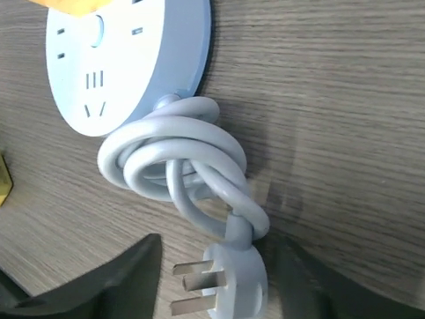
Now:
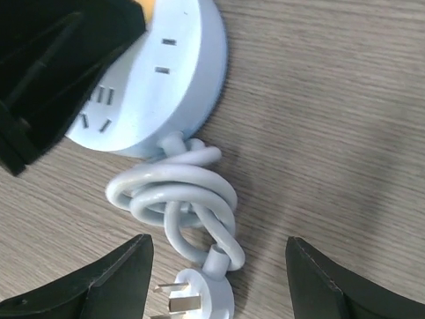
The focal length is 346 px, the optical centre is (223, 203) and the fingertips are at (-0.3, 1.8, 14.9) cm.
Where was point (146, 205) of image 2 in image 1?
[139, 173]
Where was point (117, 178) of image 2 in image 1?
[103, 146]
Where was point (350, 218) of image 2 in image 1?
[384, 152]
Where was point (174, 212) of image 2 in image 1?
[174, 175]
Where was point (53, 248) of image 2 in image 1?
[91, 232]
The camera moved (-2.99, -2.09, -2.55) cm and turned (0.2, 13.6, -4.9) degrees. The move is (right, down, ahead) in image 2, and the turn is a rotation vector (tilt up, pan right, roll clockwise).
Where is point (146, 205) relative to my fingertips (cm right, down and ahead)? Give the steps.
Match in image 1: (139, 173)
Lens distortion: small
Without the rotation = (139, 173) rotated by (-0.2, -13.6, 4.9) degrees = (48, 160)
Shift in x = 48 − 146 = -98 px
Pixels from centre = 48 − 223 = -175 px
Depth = (focal length × move right − pixels from centre × move ahead) / shift = (346 × (-2.99) − (-175) × (-2.55)) / (-98) = (-1034.54 − 446.25) / (-98) = -1480.79 / (-98) = 15.1 cm
Right of the camera = (x − centre x) × depth / focal length = (146 − 223) × 15.1 / 346 = -3.4 cm
Down from the camera = (y − centre y) × depth / focal length = (205 − 203) × 15.1 / 346 = 0.1 cm
Offset = (right, down, depth) − fingertips = (-3.4, 0.1, 15.1) − (-0.3, 1.8, 14.9) = (-3.1, -1.7, 0.2) cm
Would closing now pinch that exact spot? maybe
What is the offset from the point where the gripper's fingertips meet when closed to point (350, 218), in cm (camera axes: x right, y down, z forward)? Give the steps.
Match in image 1: (384, 152)
Lens distortion: small
Without the rotation = (384, 152) rotated by (-0.2, -13.6, 4.9) degrees = (296, 167)
Shift in x = 296 − 350 = -54 px
Pixels from centre = 296 − 223 = 73 px
Depth = (focal length × move right − pixels from centre × move ahead) / shift = (346 × (-2.99) − 73 × (-2.55)) / (-54) = (-1034.54 − (-186.15)) / (-54) = -848.39 / (-54) = 15.7 cm
Right of the camera = (x − centre x) × depth / focal length = (350 − 223) × 15.7 / 346 = 5.8 cm
Down from the camera = (y − centre y) × depth / focal length = (218 − 203) × 15.7 / 346 = 0.7 cm
Offset = (right, down, depth) − fingertips = (5.8, 0.7, 15.7) − (-0.3, 1.8, 14.9) = (6.1, -1.1, 0.8) cm
Would closing now pinch that exact spot? no
